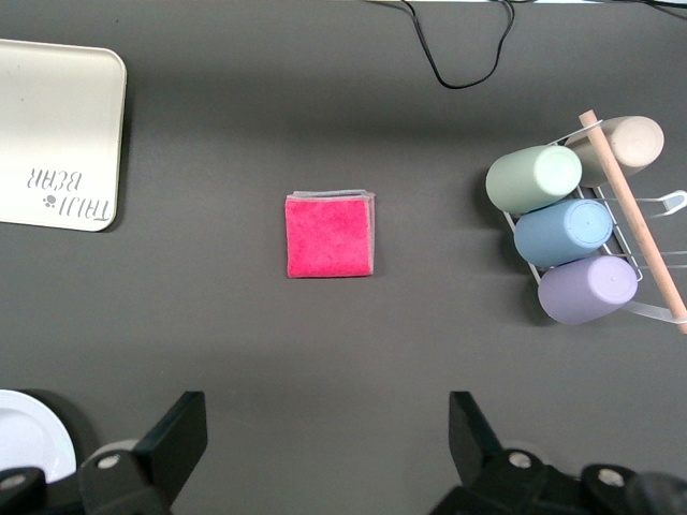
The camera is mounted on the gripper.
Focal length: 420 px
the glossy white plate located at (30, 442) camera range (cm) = 63.1
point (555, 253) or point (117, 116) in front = point (555, 253)
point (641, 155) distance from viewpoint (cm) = 42.6
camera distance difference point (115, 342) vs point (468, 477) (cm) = 50.4
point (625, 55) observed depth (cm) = 57.3
